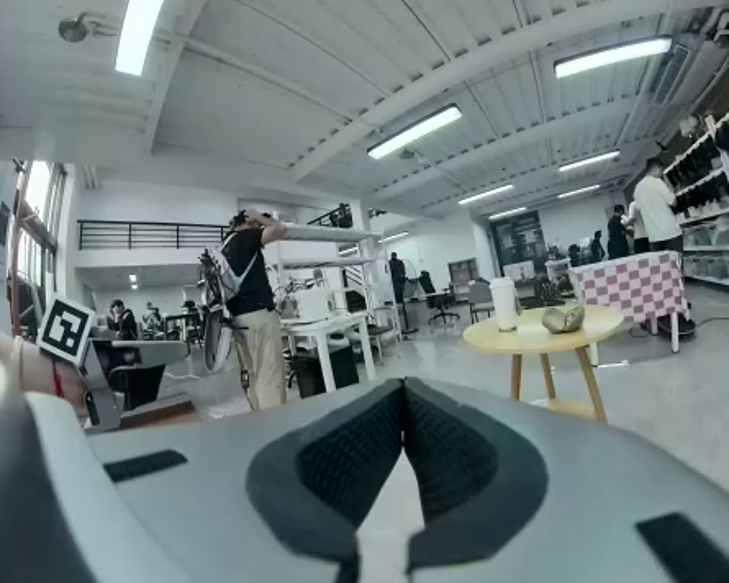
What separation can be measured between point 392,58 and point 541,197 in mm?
4624

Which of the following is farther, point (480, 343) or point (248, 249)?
point (248, 249)

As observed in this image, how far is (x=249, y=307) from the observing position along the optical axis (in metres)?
1.74

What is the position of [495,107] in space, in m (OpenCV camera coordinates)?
(1.577, -2.283, 2.283)

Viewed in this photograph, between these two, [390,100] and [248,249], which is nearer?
[248,249]

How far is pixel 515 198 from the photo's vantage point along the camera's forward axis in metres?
4.68

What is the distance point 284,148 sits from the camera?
287.6 cm

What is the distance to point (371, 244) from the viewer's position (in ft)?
14.87

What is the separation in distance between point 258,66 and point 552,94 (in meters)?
3.29

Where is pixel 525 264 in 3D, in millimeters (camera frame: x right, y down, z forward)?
(2264, -344, 3035)

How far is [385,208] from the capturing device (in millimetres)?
5025

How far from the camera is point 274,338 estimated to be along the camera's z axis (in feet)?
5.85

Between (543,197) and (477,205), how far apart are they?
1.53 m

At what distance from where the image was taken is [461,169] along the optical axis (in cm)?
411.4

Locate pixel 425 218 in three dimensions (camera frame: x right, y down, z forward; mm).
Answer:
(1391, -1692, 5441)

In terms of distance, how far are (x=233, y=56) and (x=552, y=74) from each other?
317.9 centimetres

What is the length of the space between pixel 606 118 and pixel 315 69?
394.3cm

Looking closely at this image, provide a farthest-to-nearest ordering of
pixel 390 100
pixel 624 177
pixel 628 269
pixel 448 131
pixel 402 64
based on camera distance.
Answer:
1. pixel 624 177
2. pixel 448 131
3. pixel 390 100
4. pixel 402 64
5. pixel 628 269

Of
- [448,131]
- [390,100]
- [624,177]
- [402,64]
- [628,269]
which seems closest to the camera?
[628,269]

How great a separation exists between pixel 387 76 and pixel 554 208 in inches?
189.33

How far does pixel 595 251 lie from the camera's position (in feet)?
12.93

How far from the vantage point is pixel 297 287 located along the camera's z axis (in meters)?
2.07

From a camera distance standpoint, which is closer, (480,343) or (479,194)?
(480,343)
